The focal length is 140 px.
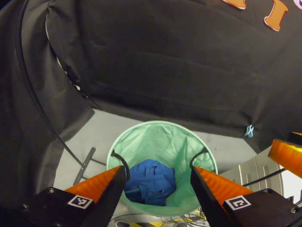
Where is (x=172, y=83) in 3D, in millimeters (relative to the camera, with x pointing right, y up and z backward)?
(130, 206, -808)

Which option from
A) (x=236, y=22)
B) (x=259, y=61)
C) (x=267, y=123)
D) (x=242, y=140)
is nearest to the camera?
(x=236, y=22)

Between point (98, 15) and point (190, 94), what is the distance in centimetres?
77.1

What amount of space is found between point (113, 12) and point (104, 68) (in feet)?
1.271

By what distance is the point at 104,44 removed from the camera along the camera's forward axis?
24.92 inches

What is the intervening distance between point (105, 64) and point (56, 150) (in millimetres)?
733

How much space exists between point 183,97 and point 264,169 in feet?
2.286

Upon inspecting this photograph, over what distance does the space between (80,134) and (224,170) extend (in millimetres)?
1170

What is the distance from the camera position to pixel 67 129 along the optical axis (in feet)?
2.872

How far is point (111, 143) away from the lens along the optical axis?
3.035 feet

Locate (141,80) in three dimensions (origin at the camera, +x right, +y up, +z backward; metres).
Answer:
(-0.061, 0.231, -0.817)

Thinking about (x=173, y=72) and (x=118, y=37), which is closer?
(x=118, y=37)

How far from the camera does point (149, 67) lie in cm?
73.3

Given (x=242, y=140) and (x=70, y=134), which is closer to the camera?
(x=70, y=134)

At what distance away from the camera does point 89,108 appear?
3.304 feet

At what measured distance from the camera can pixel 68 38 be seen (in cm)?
58.2

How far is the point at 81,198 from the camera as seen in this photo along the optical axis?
7.0cm

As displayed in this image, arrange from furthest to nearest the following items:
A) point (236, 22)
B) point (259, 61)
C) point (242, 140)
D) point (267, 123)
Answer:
point (242, 140) > point (267, 123) > point (259, 61) > point (236, 22)

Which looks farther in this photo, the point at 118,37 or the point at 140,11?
the point at 118,37

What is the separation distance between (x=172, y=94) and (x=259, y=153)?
660mm

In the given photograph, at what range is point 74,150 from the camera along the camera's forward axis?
82.0 centimetres

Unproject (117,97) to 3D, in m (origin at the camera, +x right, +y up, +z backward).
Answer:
(-0.246, 0.133, -0.956)

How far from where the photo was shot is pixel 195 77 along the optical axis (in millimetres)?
751
